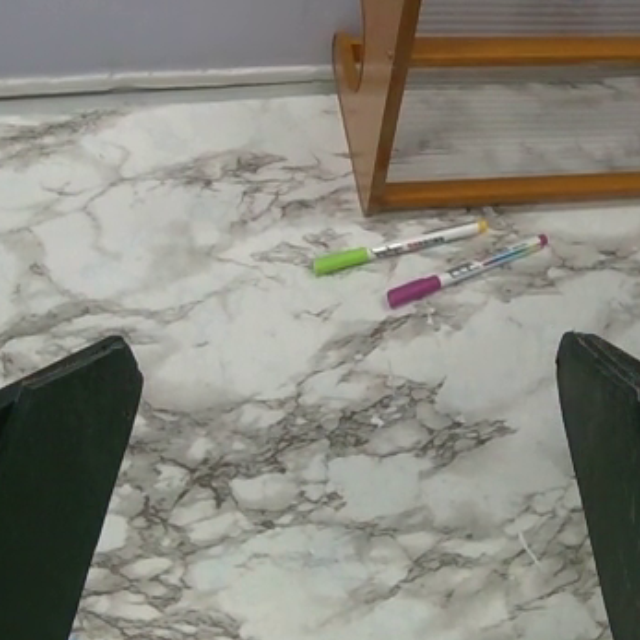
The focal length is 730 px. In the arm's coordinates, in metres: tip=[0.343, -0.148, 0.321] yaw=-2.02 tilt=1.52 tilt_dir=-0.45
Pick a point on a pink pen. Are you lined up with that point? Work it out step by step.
Pink pen: at (463, 270)
Spot straight below the gripper: (290, 631)
Error right in the picture: about 0.110 m
Error up in the picture: about 0.243 m
Picture right, in the arm's axes = (cos(yaw), sin(yaw)) = (cos(-2.02), sin(-2.02)) = (-0.434, -0.901)
Picture up, in the arm's axes = (-sin(yaw), cos(yaw)) = (0.901, -0.434)
Move = error right * picture right + error up * picture up = 0.110 * (-0.434, -0.901) + 0.243 * (0.901, -0.434) = (0.171, -0.205) m
New position = tip + move = (0.343, -0.148) + (0.171, -0.205) = (0.514, -0.353) m
Length of the move = sqrt(0.171^2 + (-0.205)^2) = 0.267 m
Lined up (within 0.02 m)? 0.267 >= 0.02, so no
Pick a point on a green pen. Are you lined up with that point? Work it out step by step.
Green pen: at (399, 248)
Spot straight below the gripper: (290, 631)
Error right in the picture: about 0.063 m
Error up in the picture: about 0.260 m
Picture right, in the arm's axes = (cos(yaw), sin(yaw)) = (cos(-2.02), sin(-2.02)) = (-0.434, -0.901)
Picture up, in the arm's axes = (-sin(yaw), cos(yaw)) = (0.901, -0.434)
Move = error right * picture right + error up * picture up = 0.063 * (-0.434, -0.901) + 0.260 * (0.901, -0.434) = (0.207, -0.170) m
New position = tip + move = (0.343, -0.148) + (0.207, -0.170) = (0.550, -0.318) m
Length of the move = sqrt(0.207^2 + (-0.170)^2) = 0.268 m
Lined up (within 0.02 m)? 0.268 >= 0.02, so no
